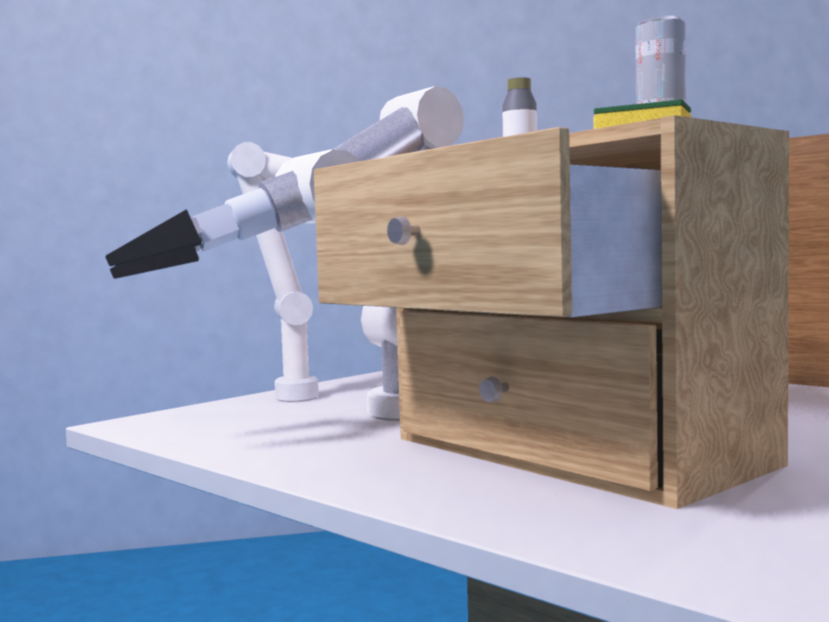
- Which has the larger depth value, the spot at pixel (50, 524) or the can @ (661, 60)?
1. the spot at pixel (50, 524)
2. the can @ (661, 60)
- 1. the spot at pixel (50, 524)
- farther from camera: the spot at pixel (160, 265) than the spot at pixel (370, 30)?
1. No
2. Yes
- 1. No
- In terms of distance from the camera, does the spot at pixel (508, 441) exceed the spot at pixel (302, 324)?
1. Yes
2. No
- 2. No
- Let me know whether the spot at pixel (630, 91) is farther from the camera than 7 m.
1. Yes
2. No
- 2. No
